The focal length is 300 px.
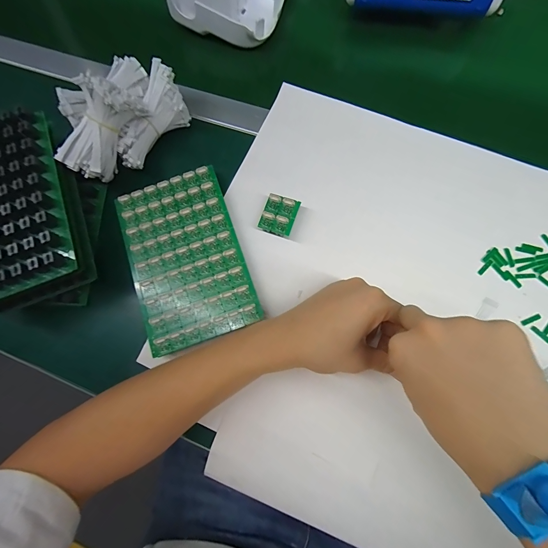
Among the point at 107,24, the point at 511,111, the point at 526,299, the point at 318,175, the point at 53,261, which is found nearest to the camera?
the point at 53,261

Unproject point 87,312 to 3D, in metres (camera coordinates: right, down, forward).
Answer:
(-0.212, 0.044, 0.345)

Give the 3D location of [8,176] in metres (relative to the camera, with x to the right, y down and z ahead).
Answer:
(-0.262, -0.096, 0.299)

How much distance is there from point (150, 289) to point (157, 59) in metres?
0.265

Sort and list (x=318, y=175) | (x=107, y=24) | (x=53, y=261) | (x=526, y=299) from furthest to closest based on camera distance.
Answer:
(x=107, y=24)
(x=318, y=175)
(x=526, y=299)
(x=53, y=261)

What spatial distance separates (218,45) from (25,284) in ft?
1.348

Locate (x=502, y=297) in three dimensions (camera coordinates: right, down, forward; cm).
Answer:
(23.5, 2.5, 31.2)

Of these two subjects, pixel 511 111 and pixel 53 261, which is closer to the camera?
pixel 53 261

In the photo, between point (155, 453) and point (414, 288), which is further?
point (414, 288)

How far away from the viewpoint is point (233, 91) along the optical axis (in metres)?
0.516

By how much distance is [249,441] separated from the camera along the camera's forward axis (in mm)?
308

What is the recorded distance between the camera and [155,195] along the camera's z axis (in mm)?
352

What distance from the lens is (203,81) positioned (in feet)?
1.609

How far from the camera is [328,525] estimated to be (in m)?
0.298

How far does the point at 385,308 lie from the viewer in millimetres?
256

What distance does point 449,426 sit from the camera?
0.184m

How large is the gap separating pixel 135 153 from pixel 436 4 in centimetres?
40.2

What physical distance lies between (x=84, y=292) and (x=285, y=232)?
0.771 ft

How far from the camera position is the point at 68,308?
0.342 metres

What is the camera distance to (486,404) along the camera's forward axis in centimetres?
17.5

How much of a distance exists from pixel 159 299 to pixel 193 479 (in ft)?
0.935

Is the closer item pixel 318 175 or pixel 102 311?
pixel 102 311

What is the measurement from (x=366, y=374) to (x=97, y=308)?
0.304m
